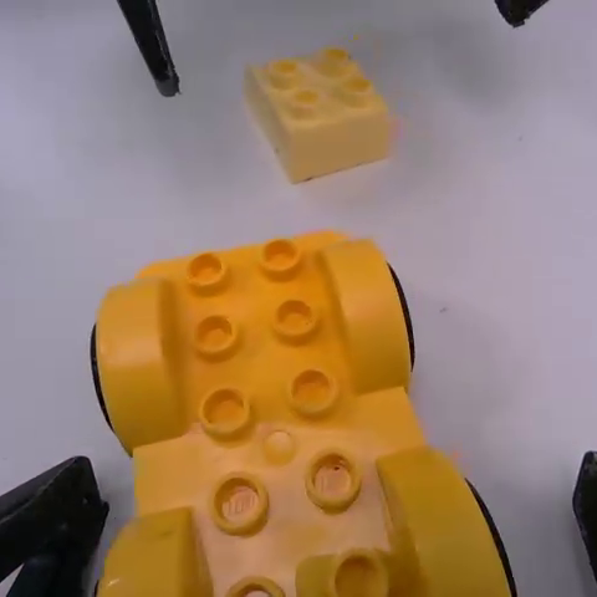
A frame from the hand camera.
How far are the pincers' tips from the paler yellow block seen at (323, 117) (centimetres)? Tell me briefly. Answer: roughly 10.0cm
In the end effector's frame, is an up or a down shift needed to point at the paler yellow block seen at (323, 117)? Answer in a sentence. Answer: Go up.
